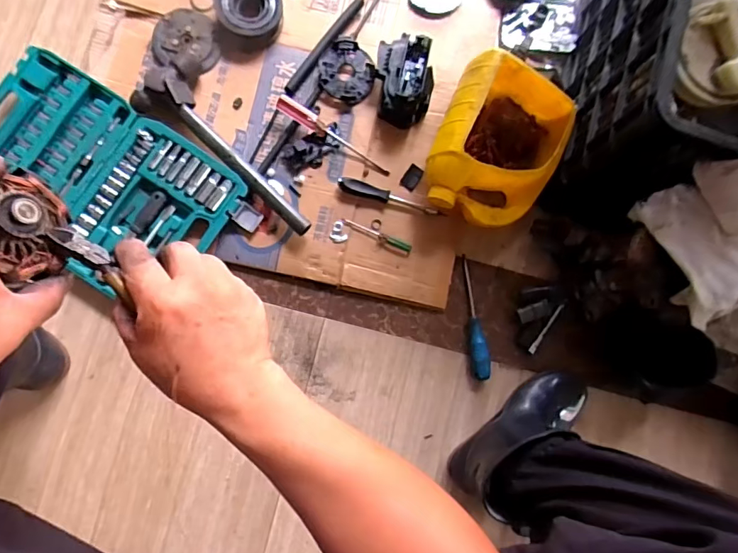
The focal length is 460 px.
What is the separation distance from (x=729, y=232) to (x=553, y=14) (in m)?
0.488

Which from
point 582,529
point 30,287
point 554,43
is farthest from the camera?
point 554,43

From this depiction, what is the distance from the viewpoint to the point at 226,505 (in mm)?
659

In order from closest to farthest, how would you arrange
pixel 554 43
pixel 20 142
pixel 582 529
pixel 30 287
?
pixel 30 287 → pixel 582 529 → pixel 20 142 → pixel 554 43

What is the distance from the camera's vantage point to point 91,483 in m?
0.626

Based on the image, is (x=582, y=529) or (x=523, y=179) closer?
(x=582, y=529)

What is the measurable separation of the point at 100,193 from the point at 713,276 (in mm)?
809

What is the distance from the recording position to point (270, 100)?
2.468ft

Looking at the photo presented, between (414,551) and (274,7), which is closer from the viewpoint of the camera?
(414,551)

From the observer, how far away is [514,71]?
0.706m

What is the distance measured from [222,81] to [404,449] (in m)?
0.645

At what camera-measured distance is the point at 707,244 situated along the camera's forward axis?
565 mm

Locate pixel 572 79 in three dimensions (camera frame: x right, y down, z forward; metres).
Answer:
(0.323, -0.313, 0.791)

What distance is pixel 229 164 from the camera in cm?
70.0

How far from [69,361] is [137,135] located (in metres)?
0.350

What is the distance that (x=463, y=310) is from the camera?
2.431ft

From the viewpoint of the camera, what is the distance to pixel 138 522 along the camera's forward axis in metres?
0.626

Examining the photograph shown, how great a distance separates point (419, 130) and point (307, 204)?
216mm

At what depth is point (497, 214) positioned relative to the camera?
703mm

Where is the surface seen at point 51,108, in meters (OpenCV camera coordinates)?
(-0.479, -0.251, 0.687)

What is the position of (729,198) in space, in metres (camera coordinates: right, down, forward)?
(0.386, -0.081, 0.530)

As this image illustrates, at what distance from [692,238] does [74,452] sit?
0.863m

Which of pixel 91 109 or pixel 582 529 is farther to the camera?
pixel 91 109
